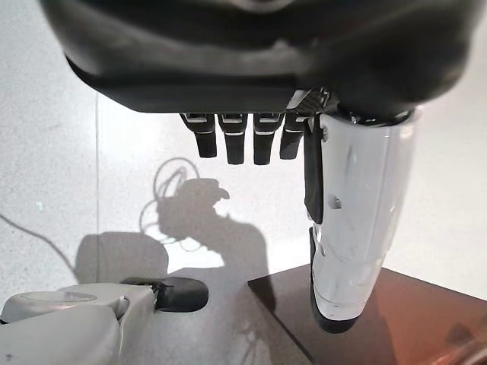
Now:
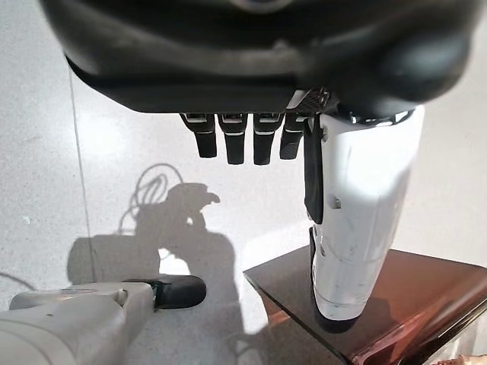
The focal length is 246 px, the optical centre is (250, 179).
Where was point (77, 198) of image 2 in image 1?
[90, 189]
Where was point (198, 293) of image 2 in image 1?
[200, 298]
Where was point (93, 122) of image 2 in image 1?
[114, 114]
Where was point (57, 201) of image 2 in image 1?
[70, 189]
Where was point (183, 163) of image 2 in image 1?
[198, 164]
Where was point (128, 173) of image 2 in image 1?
[143, 169]
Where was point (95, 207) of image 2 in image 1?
[106, 199]
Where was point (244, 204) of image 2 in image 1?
[256, 211]
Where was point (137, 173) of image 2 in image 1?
[151, 169]
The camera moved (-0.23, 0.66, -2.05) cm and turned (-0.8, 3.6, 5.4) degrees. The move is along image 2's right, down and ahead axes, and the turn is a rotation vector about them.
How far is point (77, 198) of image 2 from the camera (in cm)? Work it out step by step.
Match in image 1: (90, 189)
Lens distortion: small
Without the rotation = (90, 189) rotated by (0.8, -3.6, -5.4) degrees = (69, 202)
Disparity in x = 69 - 77 = -8 px, too small to triangulate
Estimated depth: about 51.6 cm
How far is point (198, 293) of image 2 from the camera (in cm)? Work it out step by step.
Match in image 1: (200, 298)
Lens distortion: small
Without the rotation = (200, 298) rotated by (0.8, -3.6, -5.4) degrees = (196, 300)
Disparity in y = 300 - 293 = 7 px, too small to triangulate
Estimated depth: about 52.7 cm
